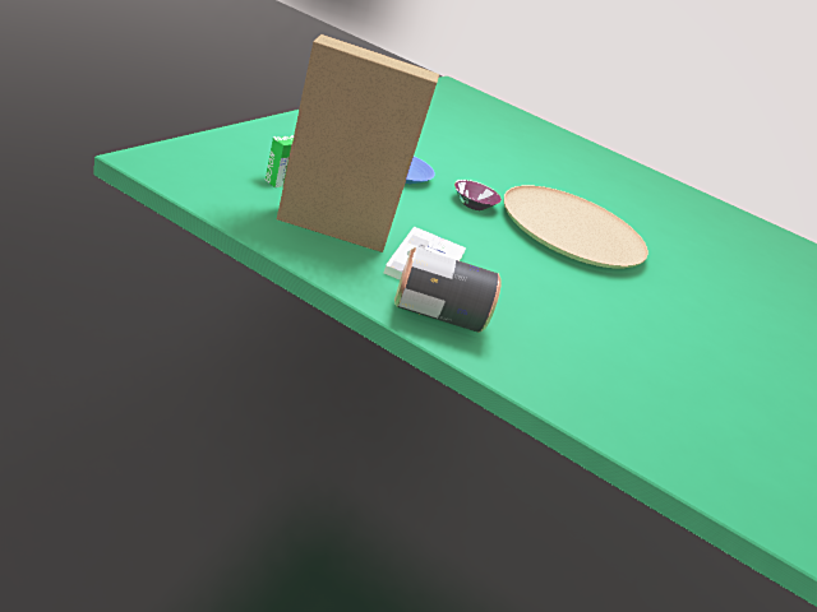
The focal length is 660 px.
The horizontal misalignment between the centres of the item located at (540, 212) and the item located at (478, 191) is 17.5 cm.
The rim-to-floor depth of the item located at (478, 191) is 2.2 cm.
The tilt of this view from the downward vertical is 57°.
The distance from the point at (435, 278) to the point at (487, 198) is 41.5 cm.
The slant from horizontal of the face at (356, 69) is 90°.
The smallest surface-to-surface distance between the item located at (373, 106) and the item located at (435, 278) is 7.6 cm.
